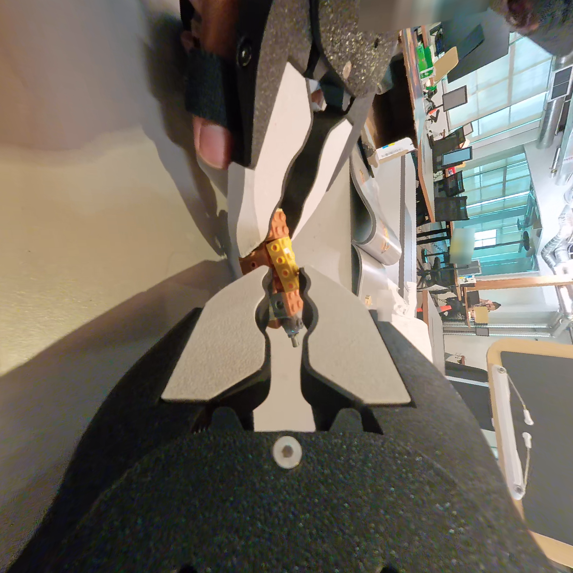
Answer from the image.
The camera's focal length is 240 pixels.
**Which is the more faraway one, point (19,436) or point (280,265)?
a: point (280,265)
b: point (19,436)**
a

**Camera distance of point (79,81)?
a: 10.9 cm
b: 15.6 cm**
a

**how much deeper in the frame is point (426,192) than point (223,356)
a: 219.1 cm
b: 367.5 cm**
a

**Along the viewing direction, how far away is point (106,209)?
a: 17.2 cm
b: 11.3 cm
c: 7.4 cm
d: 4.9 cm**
b

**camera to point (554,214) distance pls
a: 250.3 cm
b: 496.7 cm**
b

